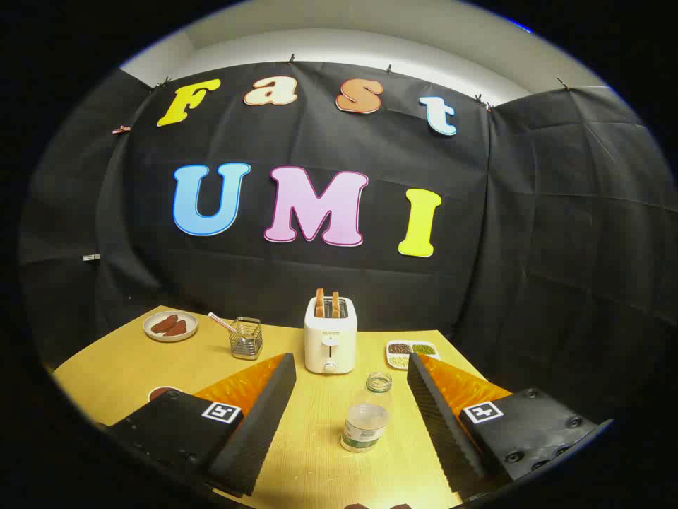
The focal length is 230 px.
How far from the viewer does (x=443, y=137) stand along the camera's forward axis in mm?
837

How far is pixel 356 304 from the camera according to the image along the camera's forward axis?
83.2cm

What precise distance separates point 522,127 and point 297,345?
57.51 inches

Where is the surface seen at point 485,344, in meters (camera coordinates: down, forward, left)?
(0.470, 0.831, -0.668)

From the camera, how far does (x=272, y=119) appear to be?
0.73 metres

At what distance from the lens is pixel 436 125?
0.83 m

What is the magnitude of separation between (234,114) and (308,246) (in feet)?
2.32

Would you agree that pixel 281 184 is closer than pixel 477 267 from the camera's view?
Yes

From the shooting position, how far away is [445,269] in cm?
87.3

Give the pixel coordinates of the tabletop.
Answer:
(109, 375)

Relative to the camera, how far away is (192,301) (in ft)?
2.48

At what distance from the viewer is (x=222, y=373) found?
16.98 inches

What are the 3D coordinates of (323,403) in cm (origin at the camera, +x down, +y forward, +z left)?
(34.8, 38.2, 3.9)

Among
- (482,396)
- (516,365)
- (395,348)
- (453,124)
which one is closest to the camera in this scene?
(482,396)

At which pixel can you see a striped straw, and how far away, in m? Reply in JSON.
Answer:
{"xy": [219, 322], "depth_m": 0.459}

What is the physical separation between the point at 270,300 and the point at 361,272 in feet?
1.15

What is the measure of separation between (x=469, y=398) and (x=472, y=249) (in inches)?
38.17

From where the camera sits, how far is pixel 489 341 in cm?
81.7

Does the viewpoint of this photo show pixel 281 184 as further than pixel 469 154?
No
